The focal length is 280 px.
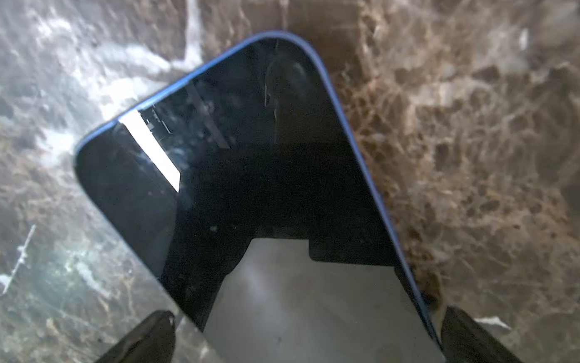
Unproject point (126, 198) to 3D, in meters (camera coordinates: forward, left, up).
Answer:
(0.090, 0.050, -0.005)

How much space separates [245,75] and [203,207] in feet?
0.130

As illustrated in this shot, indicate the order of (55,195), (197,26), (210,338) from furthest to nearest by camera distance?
(210,338) → (55,195) → (197,26)

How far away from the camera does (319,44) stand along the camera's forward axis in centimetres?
6.8

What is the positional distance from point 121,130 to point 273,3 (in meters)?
0.053

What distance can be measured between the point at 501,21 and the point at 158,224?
109 millimetres

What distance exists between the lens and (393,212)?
0.085 m

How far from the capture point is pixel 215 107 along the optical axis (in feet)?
0.249

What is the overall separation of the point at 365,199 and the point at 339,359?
0.065 metres

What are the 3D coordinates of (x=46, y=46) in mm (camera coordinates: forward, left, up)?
(74, 62, 33)

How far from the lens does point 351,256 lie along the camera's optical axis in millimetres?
92

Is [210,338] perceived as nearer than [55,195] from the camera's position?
No

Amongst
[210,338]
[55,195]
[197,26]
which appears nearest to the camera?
[197,26]

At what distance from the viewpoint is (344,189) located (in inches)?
3.24

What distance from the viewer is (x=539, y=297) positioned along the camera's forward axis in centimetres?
9.4

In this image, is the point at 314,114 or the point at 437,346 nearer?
the point at 314,114

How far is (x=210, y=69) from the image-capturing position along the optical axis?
72 millimetres

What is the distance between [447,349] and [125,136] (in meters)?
0.115

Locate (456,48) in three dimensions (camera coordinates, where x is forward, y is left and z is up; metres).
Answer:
(0.066, -0.042, 0.031)

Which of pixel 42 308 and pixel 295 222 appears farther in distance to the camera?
pixel 42 308

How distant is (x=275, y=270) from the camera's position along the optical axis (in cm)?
9.6

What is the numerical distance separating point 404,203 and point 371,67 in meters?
0.039

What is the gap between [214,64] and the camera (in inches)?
2.82
